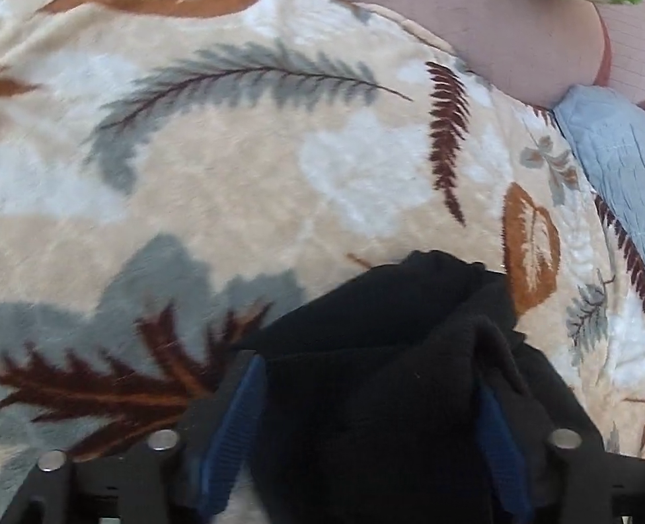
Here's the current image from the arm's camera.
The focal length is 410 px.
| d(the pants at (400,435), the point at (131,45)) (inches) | 9.4 |
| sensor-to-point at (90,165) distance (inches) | 6.2 |
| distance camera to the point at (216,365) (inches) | 6.1 |
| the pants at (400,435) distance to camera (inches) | 4.9 |
